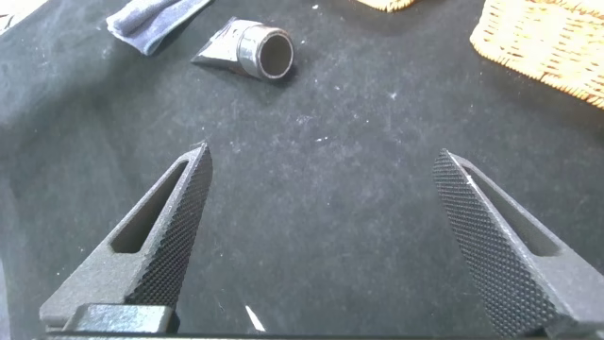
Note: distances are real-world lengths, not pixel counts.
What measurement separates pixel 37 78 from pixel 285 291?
49.6cm

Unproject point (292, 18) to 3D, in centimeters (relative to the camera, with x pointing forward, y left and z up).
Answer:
(34.2, 0.9, 17.3)

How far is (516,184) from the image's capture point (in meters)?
0.202

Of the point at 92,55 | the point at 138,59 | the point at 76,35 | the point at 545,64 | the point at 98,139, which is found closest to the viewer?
the point at 545,64

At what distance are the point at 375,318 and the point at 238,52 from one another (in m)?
0.253

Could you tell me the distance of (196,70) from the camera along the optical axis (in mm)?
355

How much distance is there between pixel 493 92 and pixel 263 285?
0.228 metres

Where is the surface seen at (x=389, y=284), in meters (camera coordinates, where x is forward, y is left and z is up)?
(0.200, -0.058, -0.073)

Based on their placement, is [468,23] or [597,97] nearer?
[597,97]

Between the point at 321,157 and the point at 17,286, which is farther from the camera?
the point at 17,286

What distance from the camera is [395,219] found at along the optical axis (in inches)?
8.49

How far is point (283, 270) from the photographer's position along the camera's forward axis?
0.224 metres

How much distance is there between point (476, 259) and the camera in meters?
0.101

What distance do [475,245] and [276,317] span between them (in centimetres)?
15.4

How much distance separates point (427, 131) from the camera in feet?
0.775

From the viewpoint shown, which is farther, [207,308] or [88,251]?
[88,251]

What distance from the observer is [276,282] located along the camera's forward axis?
22.2 cm

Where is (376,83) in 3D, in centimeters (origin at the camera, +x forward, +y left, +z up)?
(27.0, -6.7, 7.9)

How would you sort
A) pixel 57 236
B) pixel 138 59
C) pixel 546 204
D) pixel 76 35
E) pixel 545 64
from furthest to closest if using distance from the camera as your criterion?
pixel 76 35
pixel 138 59
pixel 57 236
pixel 545 64
pixel 546 204

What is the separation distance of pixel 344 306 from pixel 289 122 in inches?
6.32

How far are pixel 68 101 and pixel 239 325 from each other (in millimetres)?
380

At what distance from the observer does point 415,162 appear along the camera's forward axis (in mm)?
229

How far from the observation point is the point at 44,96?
0.422m
